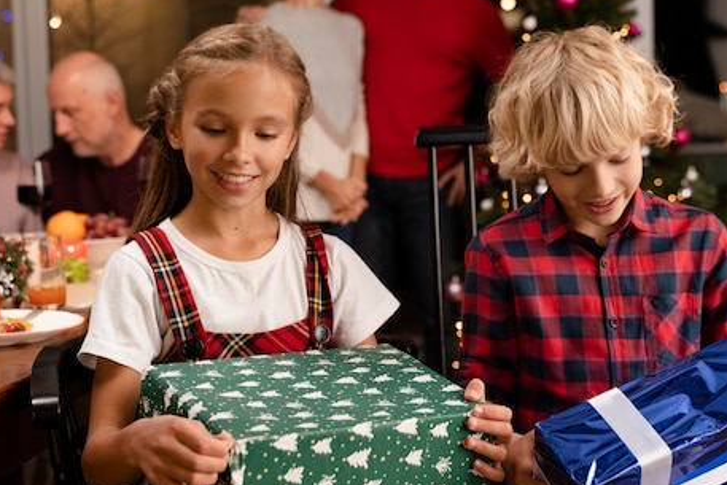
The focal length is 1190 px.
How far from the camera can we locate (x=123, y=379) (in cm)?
154

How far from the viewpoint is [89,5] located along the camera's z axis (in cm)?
461

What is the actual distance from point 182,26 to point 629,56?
314cm

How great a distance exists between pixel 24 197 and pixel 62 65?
118cm

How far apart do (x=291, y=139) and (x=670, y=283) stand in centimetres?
58

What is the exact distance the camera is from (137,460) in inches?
52.5

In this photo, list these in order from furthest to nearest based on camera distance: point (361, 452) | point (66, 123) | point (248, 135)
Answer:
point (66, 123), point (248, 135), point (361, 452)

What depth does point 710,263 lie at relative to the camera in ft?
5.58

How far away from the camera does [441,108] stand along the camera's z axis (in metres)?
3.83

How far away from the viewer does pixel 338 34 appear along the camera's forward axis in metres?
3.67

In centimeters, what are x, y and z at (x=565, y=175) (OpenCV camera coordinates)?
(28, -9, 164)

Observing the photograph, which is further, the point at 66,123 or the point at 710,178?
the point at 710,178

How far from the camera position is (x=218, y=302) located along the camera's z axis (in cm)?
163

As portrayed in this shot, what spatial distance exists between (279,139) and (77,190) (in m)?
2.15

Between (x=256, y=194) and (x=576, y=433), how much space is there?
0.61 metres

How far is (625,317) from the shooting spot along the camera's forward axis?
1.69 m

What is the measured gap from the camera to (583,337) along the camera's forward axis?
169cm

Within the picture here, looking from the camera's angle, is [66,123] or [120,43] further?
[120,43]

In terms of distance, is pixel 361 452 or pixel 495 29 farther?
pixel 495 29

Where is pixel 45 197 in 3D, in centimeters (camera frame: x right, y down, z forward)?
(-71, -10, 263)

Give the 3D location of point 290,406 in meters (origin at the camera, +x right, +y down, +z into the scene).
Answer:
(-0.08, 0.17, 1.24)

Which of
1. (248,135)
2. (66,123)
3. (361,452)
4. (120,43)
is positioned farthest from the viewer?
(120,43)

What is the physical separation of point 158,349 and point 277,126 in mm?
344
